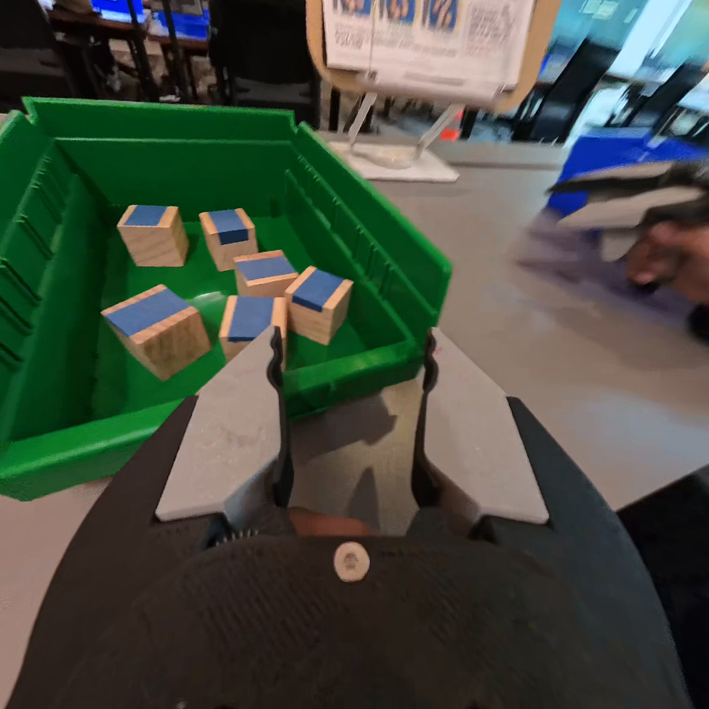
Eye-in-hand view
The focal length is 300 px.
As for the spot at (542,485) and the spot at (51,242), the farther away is the spot at (51,242).
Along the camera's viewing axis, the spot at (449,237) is 39.5 cm out.
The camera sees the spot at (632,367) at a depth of 27.5 cm.
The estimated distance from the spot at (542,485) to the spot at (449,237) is 38.7 cm.
